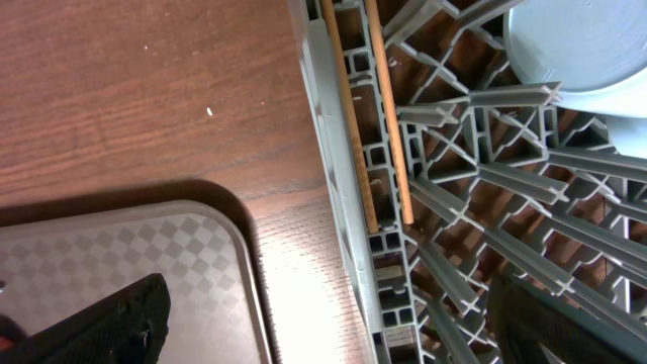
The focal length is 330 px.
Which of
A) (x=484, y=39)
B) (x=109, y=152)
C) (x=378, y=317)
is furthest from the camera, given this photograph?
(x=109, y=152)

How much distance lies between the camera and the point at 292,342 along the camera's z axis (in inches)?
11.41

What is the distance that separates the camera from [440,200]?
18.6cm

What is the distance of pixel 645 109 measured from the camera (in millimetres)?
159

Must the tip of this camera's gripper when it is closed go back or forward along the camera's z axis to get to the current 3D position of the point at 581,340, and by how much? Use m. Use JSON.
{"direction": "back", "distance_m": 0.033}

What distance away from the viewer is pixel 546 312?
2.80 inches

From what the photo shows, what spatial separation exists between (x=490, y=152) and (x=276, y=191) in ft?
0.541

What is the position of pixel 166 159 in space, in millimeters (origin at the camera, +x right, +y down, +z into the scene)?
(-121, -17, 256)

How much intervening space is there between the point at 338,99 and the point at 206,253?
185mm

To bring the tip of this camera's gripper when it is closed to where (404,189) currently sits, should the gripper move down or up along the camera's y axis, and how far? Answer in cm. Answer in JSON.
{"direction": "up", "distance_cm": 2.8}

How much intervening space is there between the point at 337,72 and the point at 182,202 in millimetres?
169

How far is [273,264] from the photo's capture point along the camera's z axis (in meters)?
0.275

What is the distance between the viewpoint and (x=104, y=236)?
0.868ft

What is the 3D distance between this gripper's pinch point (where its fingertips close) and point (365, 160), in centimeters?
16.3

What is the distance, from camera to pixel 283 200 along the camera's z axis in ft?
0.867

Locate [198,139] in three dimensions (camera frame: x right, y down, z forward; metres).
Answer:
(-0.094, -0.032, 0.253)

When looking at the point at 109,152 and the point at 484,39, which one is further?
the point at 109,152

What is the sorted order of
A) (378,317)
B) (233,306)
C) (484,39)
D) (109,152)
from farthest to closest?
(233,306) → (109,152) → (484,39) → (378,317)

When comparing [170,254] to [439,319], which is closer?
[439,319]

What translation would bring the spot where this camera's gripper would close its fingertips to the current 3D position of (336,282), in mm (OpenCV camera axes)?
(14, 52, 184)

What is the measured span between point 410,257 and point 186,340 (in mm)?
206

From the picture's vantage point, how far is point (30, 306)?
276 millimetres

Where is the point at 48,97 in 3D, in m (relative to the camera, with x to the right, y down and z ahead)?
(-0.206, -0.063, 0.245)

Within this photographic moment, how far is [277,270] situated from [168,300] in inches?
7.26

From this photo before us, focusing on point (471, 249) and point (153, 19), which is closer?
point (153, 19)

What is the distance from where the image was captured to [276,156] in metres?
0.257

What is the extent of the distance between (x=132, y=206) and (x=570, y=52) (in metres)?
0.307
